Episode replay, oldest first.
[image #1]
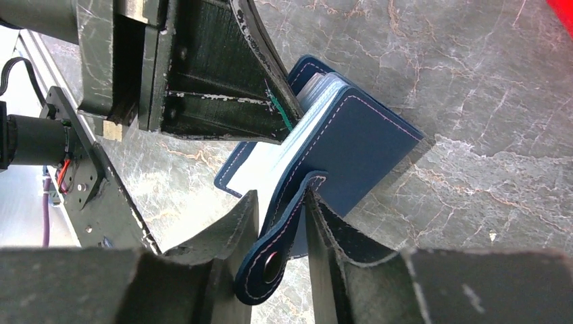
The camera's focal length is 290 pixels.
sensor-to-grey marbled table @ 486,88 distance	6.1 in.
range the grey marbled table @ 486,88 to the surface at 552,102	1.1 in.
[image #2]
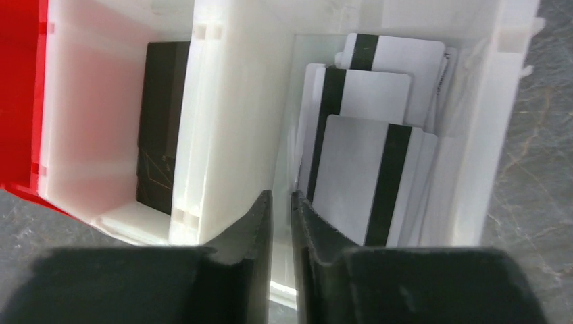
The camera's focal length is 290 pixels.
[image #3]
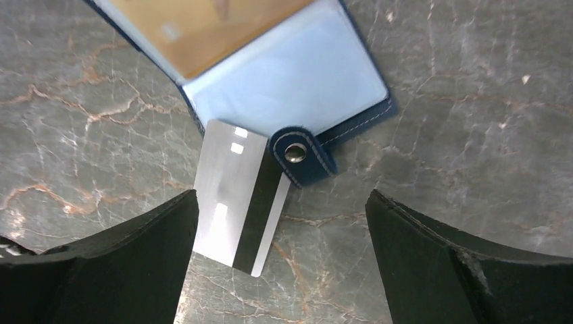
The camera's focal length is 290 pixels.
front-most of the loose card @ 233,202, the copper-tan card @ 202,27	The copper-tan card.
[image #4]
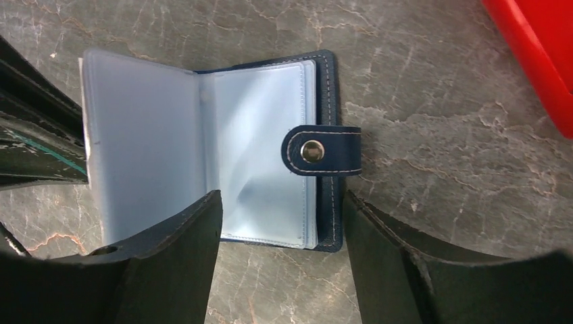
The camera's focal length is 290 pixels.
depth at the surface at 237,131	6.5 in.
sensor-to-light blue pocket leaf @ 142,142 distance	5.3 in.
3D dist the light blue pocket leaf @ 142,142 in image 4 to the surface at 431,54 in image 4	5.5 in.
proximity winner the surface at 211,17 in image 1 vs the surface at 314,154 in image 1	The surface at 211,17 in image 1.
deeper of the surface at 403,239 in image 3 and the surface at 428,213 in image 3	The surface at 428,213 in image 3.
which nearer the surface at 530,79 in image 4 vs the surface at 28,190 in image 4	The surface at 530,79 in image 4.
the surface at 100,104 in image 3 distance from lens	7.3 in.
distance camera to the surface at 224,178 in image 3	6.7 in.
